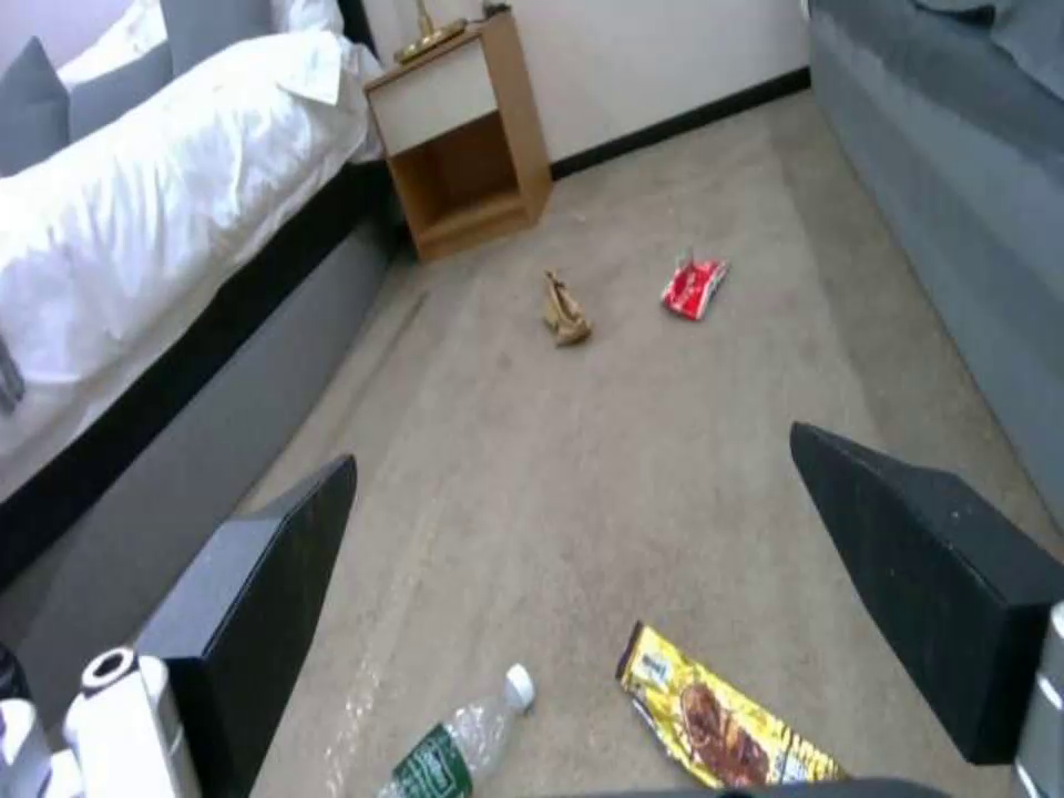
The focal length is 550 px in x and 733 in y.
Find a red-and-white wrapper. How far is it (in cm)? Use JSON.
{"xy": [694, 287], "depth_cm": 101.0}
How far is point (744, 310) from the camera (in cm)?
93.6
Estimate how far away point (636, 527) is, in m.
0.690
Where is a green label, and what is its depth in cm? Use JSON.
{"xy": [447, 746], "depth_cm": 49.9}
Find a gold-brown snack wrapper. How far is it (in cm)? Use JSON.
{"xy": [720, 725], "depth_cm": 47.8}
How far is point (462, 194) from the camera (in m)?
1.913
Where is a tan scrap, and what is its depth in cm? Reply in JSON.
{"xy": [564, 311], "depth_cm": 109.8}
